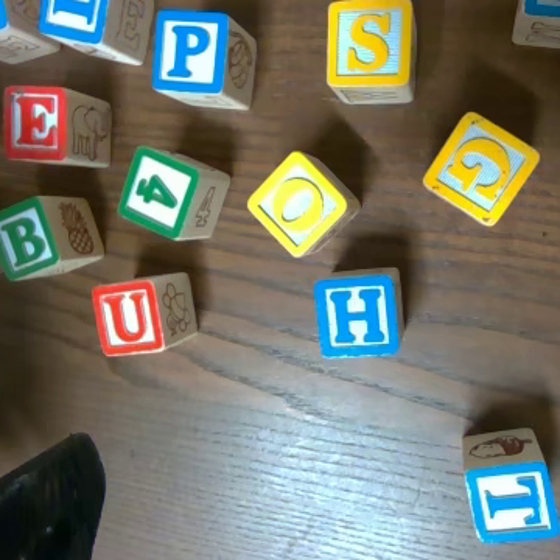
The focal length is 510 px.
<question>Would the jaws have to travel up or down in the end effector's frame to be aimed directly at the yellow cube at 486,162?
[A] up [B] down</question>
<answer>[A] up</answer>
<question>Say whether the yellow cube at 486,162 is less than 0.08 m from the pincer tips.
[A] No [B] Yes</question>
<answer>[A] No</answer>
